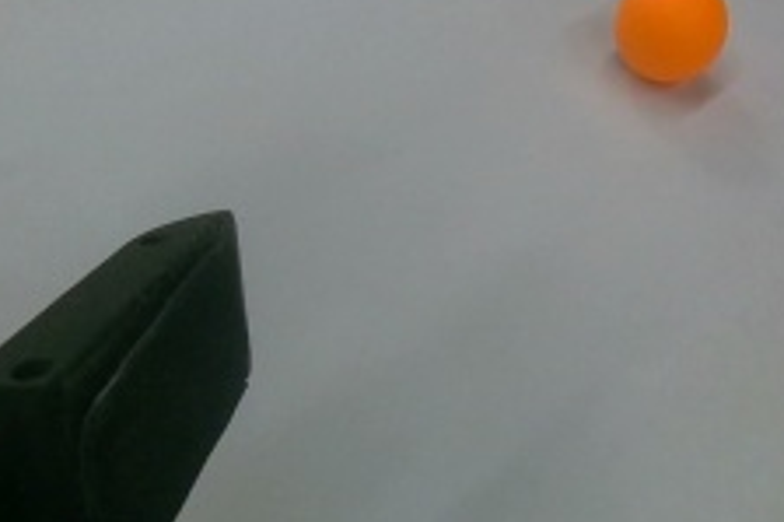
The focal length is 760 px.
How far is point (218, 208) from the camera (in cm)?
22.7
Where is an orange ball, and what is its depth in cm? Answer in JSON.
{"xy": [673, 15], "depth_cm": 25.7}
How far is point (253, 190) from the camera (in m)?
0.232
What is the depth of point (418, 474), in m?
0.184
